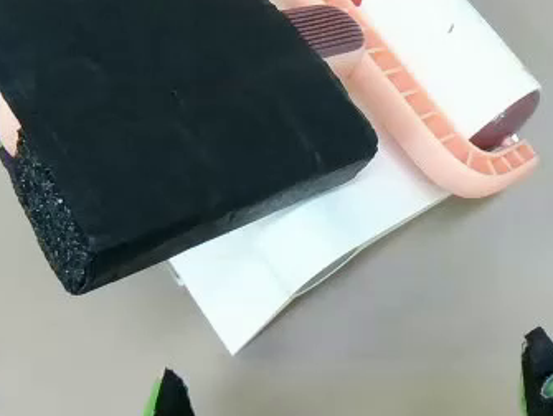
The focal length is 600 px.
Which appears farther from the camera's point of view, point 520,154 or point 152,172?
point 520,154

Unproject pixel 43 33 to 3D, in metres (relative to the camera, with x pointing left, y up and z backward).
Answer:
(0.051, 0.038, -0.121)

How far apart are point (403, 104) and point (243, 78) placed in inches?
2.45

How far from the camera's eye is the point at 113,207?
0.109 metres

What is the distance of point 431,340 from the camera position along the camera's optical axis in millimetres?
231

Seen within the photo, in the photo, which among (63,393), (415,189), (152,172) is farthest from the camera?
(63,393)

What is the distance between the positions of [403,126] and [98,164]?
0.104m

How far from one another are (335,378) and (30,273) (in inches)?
5.98

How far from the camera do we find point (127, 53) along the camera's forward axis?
12.8cm

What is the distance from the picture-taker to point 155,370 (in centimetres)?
25.4

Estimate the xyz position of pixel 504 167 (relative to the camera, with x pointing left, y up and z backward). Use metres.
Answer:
(-0.073, 0.012, -0.183)

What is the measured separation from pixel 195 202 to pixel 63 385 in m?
0.189

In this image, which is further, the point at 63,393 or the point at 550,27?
the point at 63,393

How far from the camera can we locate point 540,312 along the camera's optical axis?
0.223 metres

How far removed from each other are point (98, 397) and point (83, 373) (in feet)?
0.042

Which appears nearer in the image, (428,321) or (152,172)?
(152,172)

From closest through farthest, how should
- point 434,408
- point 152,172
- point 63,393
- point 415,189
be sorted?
1. point 152,172
2. point 415,189
3. point 434,408
4. point 63,393

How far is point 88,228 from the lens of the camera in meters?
0.104

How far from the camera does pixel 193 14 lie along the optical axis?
0.143 metres

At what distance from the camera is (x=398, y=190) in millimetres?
179

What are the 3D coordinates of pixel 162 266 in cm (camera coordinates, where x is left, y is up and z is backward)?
(5.0, -2.6, -25.8)

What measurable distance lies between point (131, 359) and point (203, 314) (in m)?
0.041

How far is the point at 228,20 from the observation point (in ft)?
0.486
